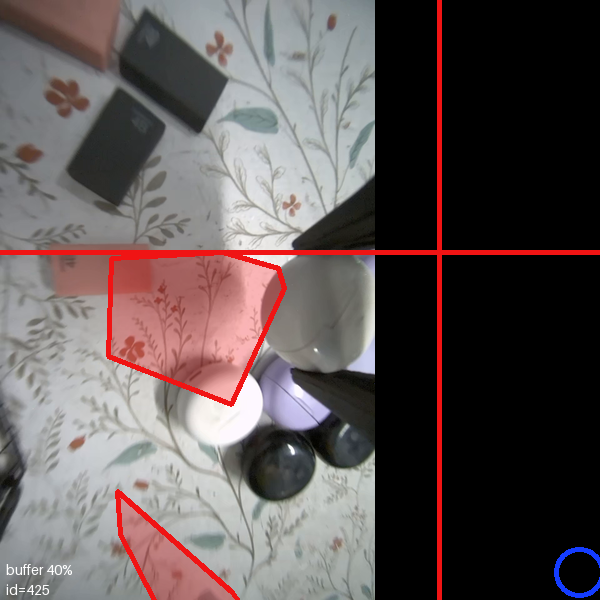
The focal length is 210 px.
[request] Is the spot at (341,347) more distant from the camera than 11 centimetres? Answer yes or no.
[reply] No.
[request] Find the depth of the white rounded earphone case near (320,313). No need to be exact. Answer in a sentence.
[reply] The white rounded earphone case near (320,313) sits about 7 centimetres away.
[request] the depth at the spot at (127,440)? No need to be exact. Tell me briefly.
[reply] Around 13 centimetres.
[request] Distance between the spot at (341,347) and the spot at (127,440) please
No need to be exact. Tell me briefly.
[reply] Straight line: 12 centimetres.
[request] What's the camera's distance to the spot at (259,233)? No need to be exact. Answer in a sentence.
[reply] I'd estimate 13 centimetres.
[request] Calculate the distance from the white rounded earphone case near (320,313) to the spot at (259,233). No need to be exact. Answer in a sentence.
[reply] They're about 7 centimetres apart.
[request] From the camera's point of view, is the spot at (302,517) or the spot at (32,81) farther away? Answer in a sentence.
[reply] The spot at (302,517), it's more distant.
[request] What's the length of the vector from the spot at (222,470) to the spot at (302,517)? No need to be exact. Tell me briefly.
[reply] Somewhere around 9 centimetres.
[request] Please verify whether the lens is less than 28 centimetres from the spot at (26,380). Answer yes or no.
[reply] Yes.
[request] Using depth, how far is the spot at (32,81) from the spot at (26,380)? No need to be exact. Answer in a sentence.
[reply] They're about 14 centimetres apart.
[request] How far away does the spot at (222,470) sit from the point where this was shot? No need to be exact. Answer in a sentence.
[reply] That's 15 centimetres.
